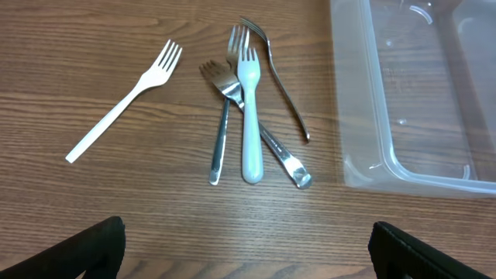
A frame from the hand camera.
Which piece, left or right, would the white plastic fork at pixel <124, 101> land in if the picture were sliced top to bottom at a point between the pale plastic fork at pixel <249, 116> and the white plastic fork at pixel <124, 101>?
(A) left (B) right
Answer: A
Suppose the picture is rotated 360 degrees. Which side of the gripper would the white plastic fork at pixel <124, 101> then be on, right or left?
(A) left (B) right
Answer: A
